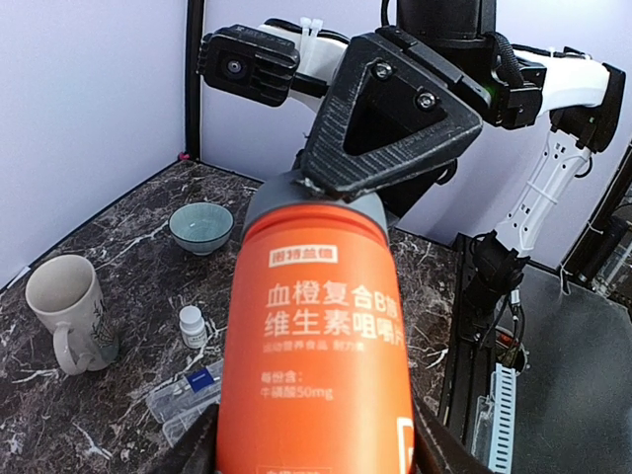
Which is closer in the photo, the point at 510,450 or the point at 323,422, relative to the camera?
the point at 323,422

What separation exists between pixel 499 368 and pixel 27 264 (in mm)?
857

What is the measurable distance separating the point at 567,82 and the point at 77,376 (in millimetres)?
670

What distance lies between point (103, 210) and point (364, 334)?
713 millimetres

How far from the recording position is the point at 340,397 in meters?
0.067

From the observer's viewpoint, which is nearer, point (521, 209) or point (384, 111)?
point (384, 111)

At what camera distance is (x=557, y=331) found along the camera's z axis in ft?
1.729

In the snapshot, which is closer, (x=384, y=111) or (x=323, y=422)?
(x=323, y=422)

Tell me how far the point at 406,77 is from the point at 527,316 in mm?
614

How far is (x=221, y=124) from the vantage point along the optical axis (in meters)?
0.827

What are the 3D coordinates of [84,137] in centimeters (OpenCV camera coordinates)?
(-43.7, -19.8, 54.5)

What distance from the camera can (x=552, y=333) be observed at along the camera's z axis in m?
0.523

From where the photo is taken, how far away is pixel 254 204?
114 millimetres

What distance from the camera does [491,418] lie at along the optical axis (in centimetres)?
38.7

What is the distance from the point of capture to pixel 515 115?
0.212 m

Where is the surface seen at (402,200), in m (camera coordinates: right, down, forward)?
(0.050, -0.020, 0.175)

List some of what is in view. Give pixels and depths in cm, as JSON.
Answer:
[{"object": "grey cap", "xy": [269, 197], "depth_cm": 11.1}]

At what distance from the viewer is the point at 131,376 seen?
0.379 m
